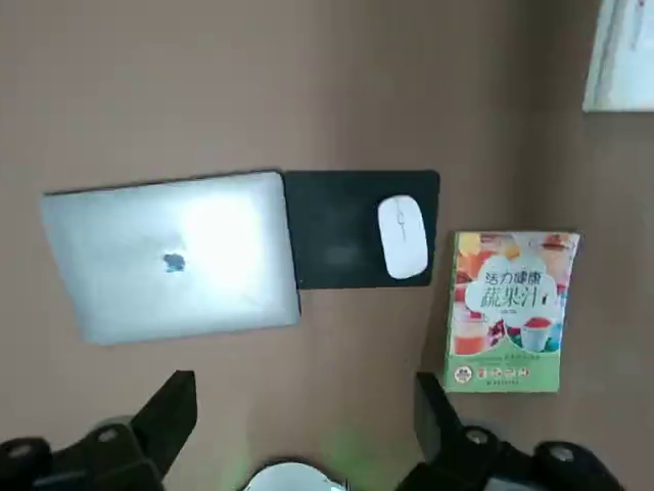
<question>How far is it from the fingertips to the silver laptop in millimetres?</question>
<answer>404</answer>
